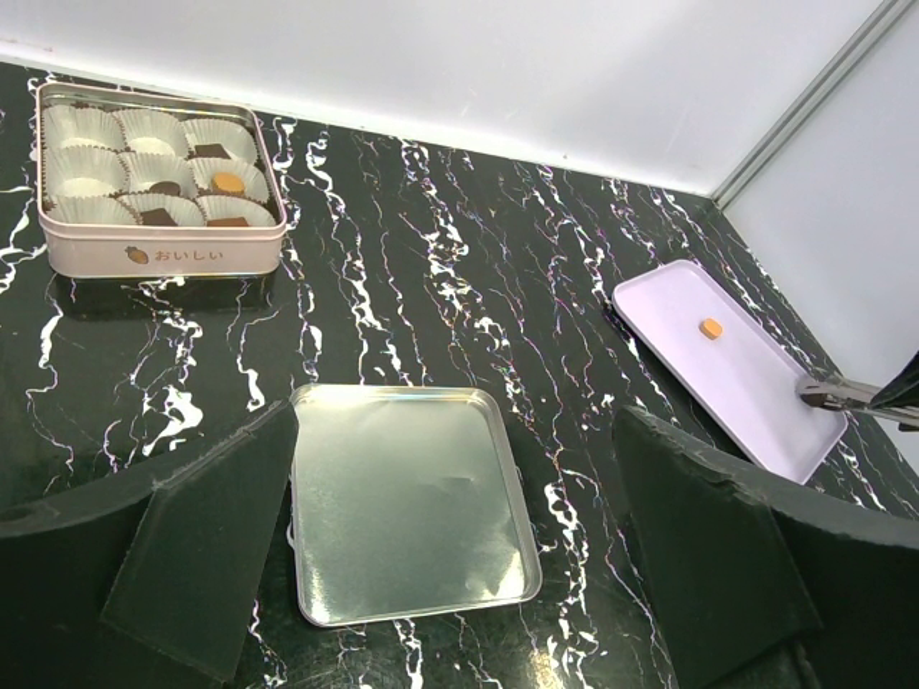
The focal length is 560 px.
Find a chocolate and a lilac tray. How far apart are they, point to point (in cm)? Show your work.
Chocolate: pixel (158, 216), depth ~ 48.3 cm
Lilac tray: pixel (741, 376), depth ~ 70.4 cm
Difference across the image ~ 63.6 cm
Depth difference = 70.4 - 48.3 = 22.1 cm
Distance = sqrt(difference across the image**2 + depth difference**2) = sqrt(63.6**2 + 22.1**2) = 67.3 cm
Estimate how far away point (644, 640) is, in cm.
44.2
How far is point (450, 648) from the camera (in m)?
0.385
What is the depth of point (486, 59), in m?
0.719
